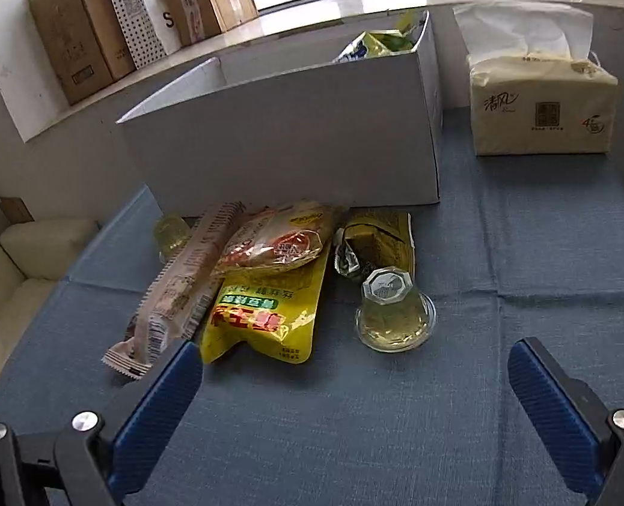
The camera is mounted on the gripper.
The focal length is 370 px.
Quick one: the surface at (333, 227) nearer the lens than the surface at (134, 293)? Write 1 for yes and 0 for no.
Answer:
1
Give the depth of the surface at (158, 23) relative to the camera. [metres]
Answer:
0.697 m
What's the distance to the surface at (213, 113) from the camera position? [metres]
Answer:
0.273 m
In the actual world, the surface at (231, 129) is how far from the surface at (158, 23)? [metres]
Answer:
0.679 m
